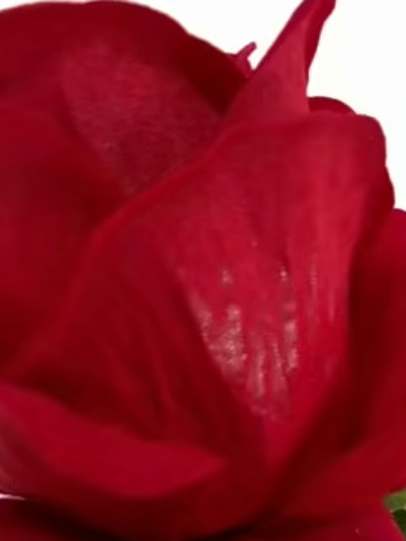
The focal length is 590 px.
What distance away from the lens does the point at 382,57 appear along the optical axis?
30.9 centimetres

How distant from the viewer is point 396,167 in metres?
0.30

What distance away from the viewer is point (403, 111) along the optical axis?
30.8 cm

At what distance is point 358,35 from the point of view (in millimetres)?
306

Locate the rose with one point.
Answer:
(179, 363)
